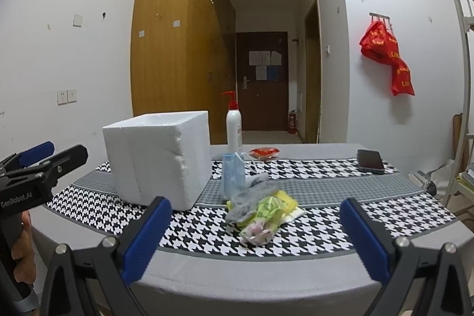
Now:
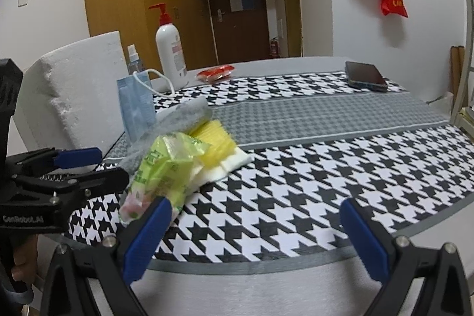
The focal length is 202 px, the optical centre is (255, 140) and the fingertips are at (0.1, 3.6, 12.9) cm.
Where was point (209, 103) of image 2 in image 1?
[269, 177]
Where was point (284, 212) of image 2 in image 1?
[325, 236]
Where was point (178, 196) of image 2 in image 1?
[275, 227]
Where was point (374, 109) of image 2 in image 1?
[372, 187]
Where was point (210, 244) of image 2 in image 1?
[293, 248]
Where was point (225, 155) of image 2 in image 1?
[292, 210]
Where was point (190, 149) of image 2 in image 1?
[282, 204]
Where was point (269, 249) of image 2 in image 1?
[321, 249]
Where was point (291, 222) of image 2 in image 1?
[329, 239]
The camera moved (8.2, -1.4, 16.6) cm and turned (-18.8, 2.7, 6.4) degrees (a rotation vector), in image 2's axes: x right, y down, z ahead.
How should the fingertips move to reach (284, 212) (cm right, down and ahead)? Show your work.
In image 1: (325, 236)
Lens distortion: too large to triangulate
Estimated depth ≈ 14.0 cm
Right of the camera ≈ 2.1 cm
Down from the camera ≈ 5.3 cm
Offset = (right, down, depth) - fingertips = (2.1, 5.3, 14.0) - (0.1, 3.6, 12.9) = (2.0, 1.7, 1.1) cm
Would closing now pinch that exact spot? no
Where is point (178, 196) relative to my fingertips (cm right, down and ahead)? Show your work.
In image 1: (275, 227)
Lens distortion: too large to triangulate
Estimated depth ≈ 13.9 cm
Right of the camera ≈ -5.7 cm
Down from the camera ≈ 4.2 cm
Offset = (right, down, depth) - fingertips = (-5.7, 4.2, 13.9) - (0.1, 3.6, 12.9) = (-5.8, 0.6, 1.0) cm
Would closing now pinch that exact spot? no
